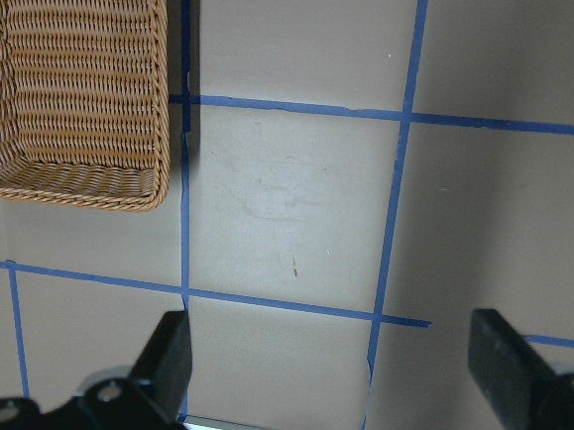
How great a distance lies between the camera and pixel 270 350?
58.9 cm

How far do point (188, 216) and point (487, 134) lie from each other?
342 millimetres

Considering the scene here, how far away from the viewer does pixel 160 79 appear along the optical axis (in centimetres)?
44.1

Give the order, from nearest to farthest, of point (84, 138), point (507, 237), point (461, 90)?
point (461, 90) → point (507, 237) → point (84, 138)

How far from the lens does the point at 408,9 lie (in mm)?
447

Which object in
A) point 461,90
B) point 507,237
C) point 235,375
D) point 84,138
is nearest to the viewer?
point 461,90

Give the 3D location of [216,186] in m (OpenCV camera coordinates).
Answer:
(-0.081, -0.033, 0.535)

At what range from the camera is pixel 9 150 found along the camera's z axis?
0.537 m

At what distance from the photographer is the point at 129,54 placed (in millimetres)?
494

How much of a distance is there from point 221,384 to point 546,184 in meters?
0.461

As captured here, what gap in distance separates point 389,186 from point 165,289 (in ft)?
0.997

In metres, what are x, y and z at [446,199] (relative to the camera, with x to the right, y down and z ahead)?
(0.172, -0.017, 0.496)

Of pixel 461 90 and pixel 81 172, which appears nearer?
pixel 461 90

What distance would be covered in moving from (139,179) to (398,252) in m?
0.301

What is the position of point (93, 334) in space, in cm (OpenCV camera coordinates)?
(-25.8, 16.0, 62.6)

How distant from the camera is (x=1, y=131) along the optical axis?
52.5 centimetres

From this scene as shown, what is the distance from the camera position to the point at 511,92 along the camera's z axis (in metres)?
0.454

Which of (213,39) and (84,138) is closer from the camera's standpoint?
(213,39)

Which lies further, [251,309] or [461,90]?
[251,309]

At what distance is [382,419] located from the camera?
0.593 m

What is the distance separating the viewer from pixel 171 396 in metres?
0.125

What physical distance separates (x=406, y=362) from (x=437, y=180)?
227 millimetres

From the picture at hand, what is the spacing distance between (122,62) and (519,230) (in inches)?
18.22
